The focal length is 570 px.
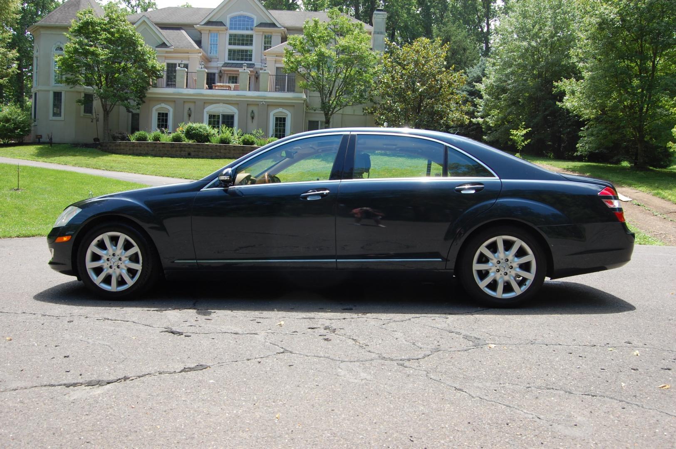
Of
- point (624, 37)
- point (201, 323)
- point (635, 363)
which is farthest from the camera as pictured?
point (624, 37)

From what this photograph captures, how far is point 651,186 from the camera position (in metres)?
20.2

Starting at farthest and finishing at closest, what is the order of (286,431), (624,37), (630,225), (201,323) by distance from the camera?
(624,37)
(630,225)
(201,323)
(286,431)

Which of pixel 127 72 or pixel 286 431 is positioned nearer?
pixel 286 431

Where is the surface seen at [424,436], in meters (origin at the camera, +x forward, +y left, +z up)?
(2.83, -0.43, -1.05)

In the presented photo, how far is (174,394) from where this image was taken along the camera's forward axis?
3.29 metres

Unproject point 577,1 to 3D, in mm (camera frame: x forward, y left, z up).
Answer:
(28188, -11788, 11000)

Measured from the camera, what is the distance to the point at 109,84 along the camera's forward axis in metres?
33.1

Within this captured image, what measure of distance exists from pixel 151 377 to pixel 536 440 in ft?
7.37

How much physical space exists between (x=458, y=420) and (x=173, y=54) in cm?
3984

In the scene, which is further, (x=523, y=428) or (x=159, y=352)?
(x=159, y=352)

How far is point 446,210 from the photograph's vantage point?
5.21 meters

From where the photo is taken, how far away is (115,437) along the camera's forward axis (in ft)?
9.19

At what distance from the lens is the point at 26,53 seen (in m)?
57.4

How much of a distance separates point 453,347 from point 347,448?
1.65 m

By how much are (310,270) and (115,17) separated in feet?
107

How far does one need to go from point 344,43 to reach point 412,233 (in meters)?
28.5

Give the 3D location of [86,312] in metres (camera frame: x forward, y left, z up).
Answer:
(5.05, 2.22, -0.77)

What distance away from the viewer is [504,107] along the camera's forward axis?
3738 cm

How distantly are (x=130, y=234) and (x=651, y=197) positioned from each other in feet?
56.5

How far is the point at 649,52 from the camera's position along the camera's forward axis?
23.4m

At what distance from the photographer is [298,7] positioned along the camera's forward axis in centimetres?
6869

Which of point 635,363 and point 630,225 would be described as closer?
point 635,363
